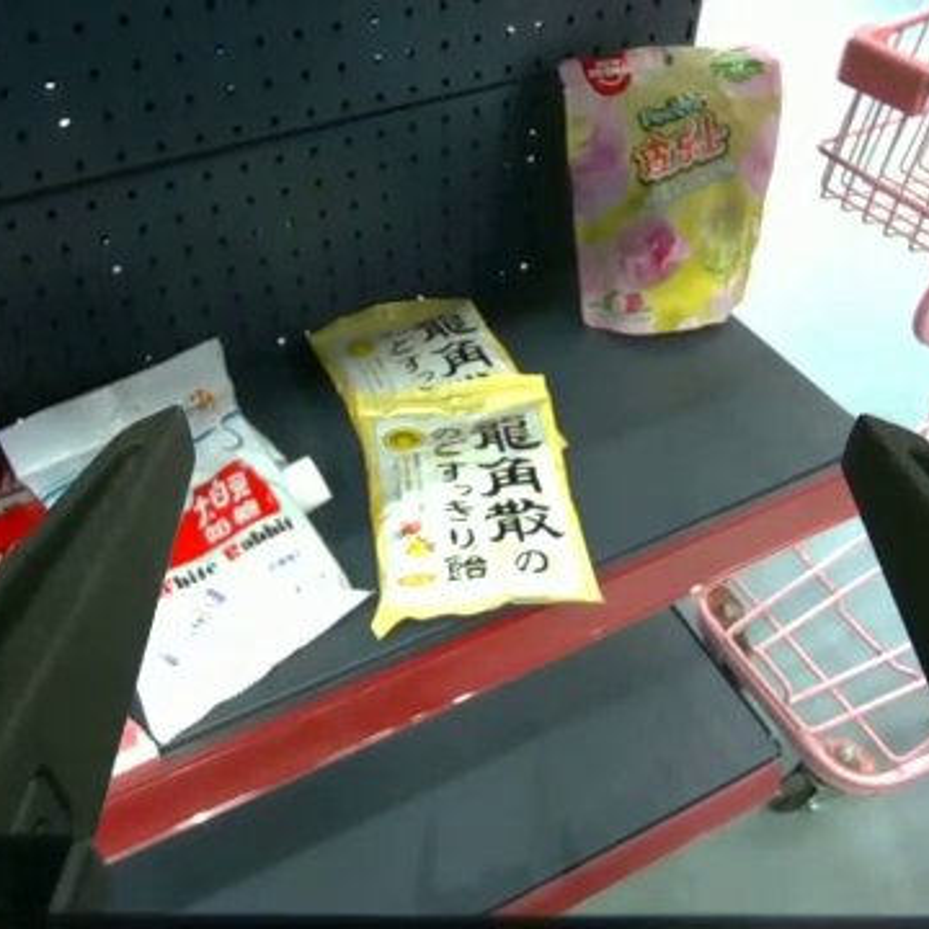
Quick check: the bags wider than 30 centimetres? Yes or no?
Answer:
no
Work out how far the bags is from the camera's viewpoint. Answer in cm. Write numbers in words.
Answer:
fifty-four centimetres
